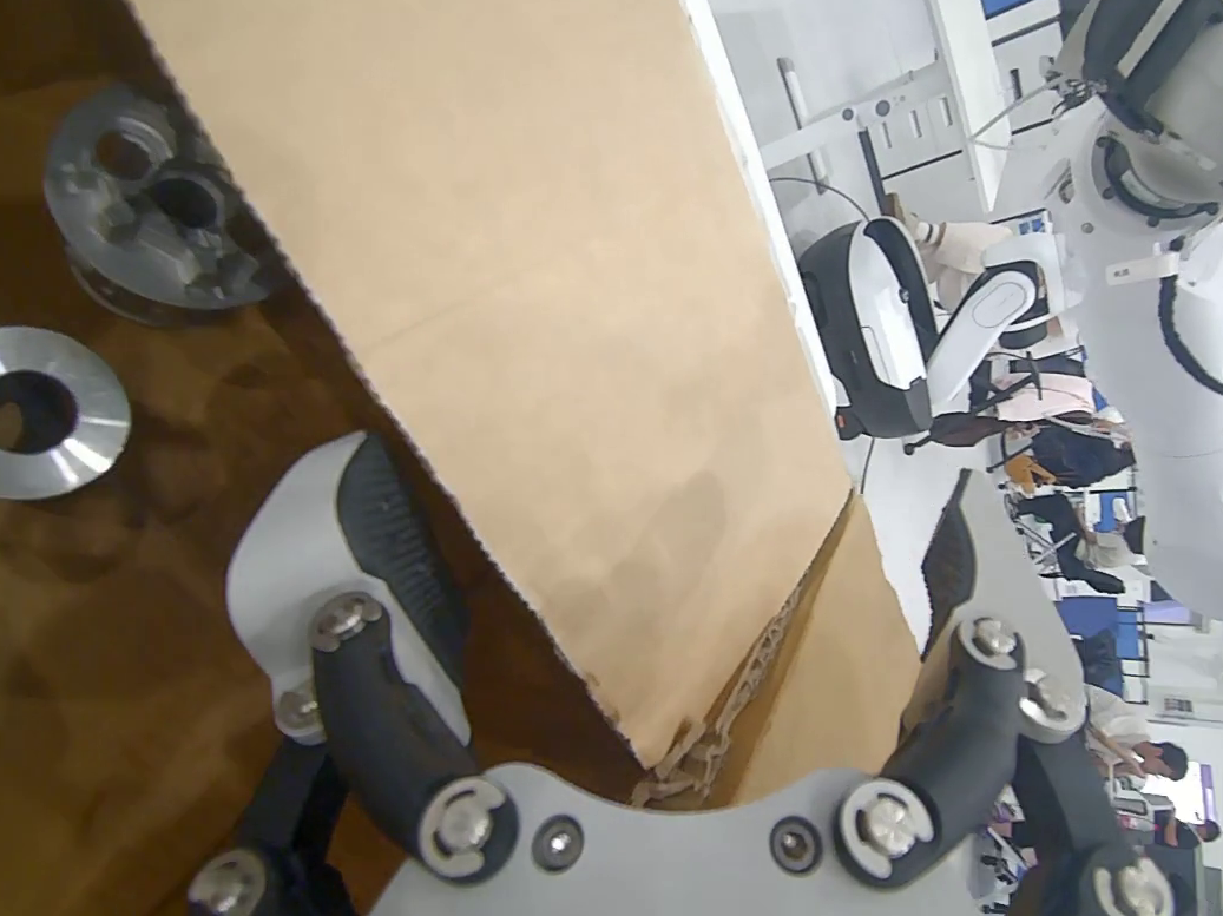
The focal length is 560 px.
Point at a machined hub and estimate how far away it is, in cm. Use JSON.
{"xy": [149, 219], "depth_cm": 13.2}
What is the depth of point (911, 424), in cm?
184.4
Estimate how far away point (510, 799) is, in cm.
6.0
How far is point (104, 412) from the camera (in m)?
0.131
